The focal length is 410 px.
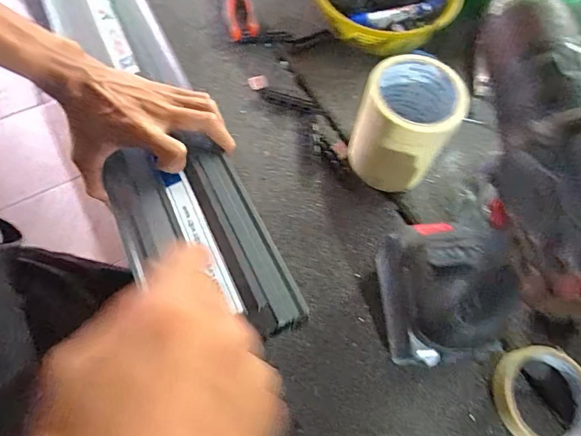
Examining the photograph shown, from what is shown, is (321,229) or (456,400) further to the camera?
(321,229)

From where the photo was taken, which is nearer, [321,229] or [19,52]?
[19,52]

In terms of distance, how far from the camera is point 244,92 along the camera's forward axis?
536 millimetres

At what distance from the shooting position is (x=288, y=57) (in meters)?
0.561

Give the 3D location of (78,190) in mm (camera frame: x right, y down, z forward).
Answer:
(-860, -113, 1688)

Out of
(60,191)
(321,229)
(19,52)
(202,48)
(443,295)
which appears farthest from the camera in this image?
(60,191)

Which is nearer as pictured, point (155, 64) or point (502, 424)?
point (502, 424)

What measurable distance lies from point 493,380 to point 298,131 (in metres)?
0.350

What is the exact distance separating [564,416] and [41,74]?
0.578 m

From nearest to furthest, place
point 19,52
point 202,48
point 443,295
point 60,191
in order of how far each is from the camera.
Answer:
point 443,295 → point 19,52 → point 202,48 → point 60,191

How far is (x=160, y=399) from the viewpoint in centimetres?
13.9

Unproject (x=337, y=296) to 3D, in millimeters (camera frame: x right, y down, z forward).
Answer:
(50, 83, 427)

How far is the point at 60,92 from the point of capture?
0.378 metres

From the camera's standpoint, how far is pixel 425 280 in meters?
0.306

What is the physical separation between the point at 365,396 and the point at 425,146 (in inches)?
9.83

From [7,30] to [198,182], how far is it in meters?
0.199

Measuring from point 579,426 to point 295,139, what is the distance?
1.360 feet

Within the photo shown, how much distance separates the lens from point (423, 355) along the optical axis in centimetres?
32.4

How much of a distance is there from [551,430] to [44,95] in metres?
1.973

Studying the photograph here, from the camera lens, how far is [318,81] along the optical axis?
543 mm

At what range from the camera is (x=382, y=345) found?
1.322 ft

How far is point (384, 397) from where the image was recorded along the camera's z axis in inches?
15.16

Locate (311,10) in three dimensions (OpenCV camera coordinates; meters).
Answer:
(0.031, -0.297, 0.588)
